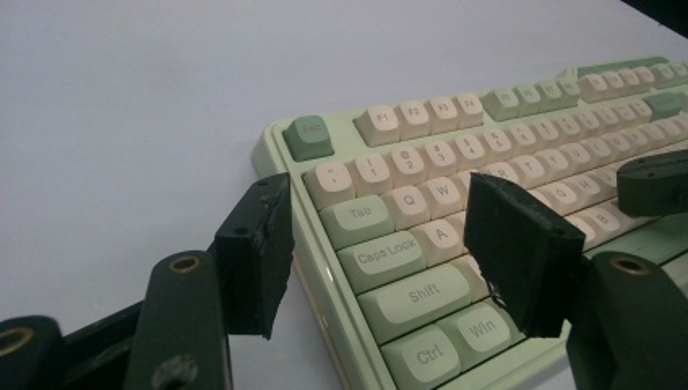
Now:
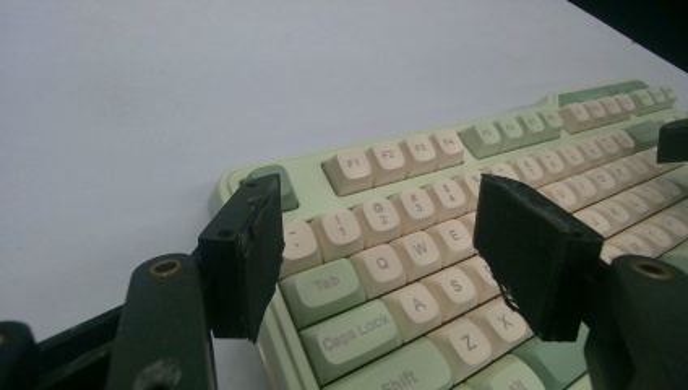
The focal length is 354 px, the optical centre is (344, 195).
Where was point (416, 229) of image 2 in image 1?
[439, 175]
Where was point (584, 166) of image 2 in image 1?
[600, 130]
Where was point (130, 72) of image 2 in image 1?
[177, 46]
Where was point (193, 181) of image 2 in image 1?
[237, 138]
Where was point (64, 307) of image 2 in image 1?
[134, 234]
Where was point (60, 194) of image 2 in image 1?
[124, 145]
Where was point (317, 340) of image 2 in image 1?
[353, 255]
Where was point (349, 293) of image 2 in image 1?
[380, 221]
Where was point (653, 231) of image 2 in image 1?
hidden
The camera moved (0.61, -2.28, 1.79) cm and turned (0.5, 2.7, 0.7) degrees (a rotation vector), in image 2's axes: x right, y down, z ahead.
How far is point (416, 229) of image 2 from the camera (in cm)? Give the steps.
In image 1: (439, 175)
Lens distortion: small
Without the rotation = (439, 175) rotated by (-0.5, -2.7, -0.7) degrees = (421, 177)
Shift in y = 177 − 229 = -52 px
Pixels from centre = 177 − 195 = -18 px
Depth = (focal length × move down − pixels from centre × move ahead) / shift = (354 × (-2.28) − (-18) × 1.79) / (-52) = (-807.12 − (-32.22)) / (-52) = -774.9 / (-52) = 14.9 cm
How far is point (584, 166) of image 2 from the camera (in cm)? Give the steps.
In image 1: (600, 130)
Lens distortion: small
Without the rotation = (600, 130) rotated by (-0.5, -2.7, -0.7) degrees = (574, 132)
Shift in y = 132 − 166 = -34 px
Pixels from centre = 132 − 195 = -63 px
Depth = (focal length × move down − pixels from centre × move ahead) / shift = (354 × (-2.28) − (-63) × 1.79) / (-34) = (-807.12 − (-112.77)) / (-34) = -694.35 / (-34) = 20.4 cm
